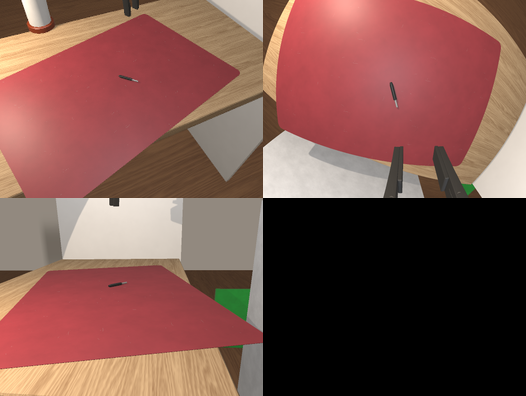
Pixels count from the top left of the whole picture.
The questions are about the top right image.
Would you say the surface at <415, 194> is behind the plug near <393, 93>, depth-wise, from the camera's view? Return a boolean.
true
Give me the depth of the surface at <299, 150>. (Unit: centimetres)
It's roughly 49.5 cm from the lens.
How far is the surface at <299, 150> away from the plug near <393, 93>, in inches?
About 23.9 in apart.
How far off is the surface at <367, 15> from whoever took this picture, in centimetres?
It's roughly 23.6 cm from the lens.
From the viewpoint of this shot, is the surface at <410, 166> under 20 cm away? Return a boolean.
false
